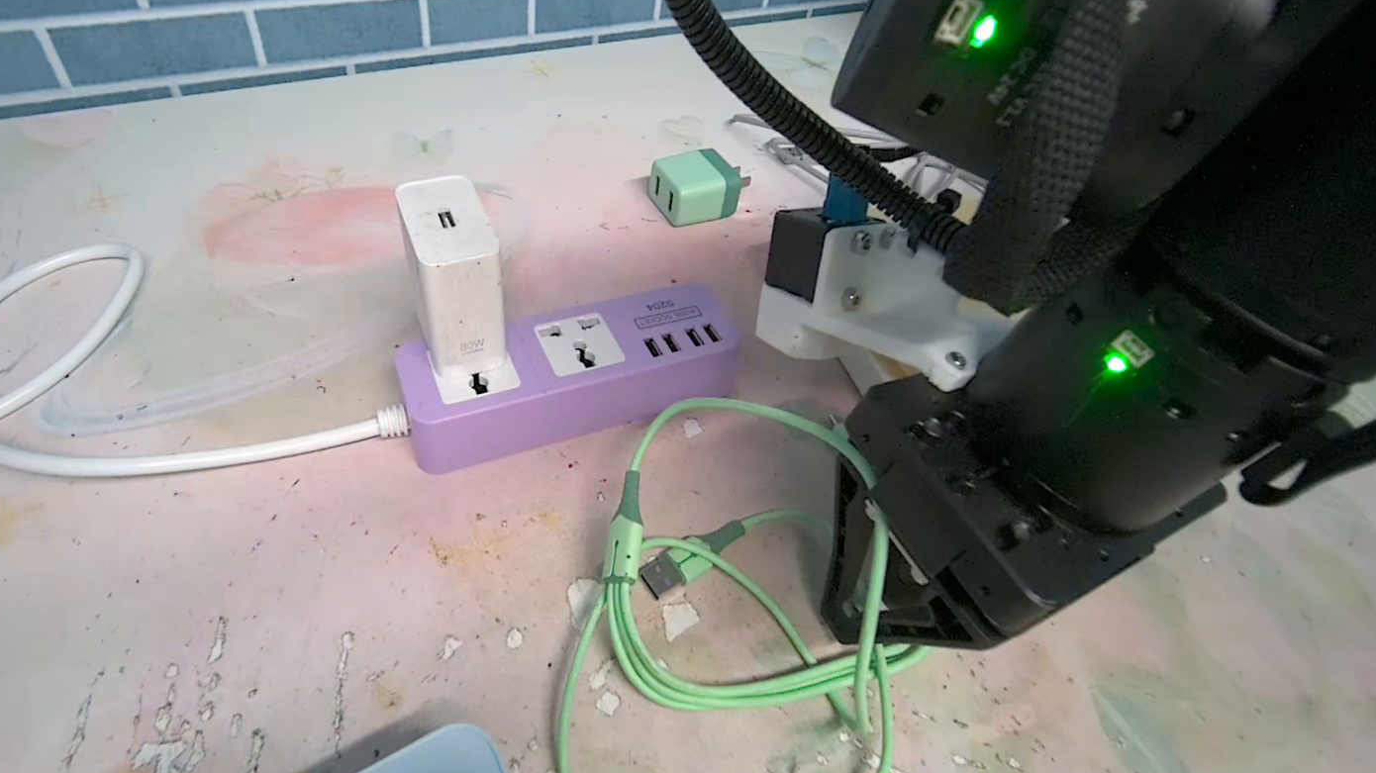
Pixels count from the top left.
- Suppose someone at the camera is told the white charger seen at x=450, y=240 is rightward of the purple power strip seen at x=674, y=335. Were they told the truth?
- no
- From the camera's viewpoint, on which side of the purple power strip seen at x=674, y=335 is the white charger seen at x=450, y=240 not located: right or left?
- right
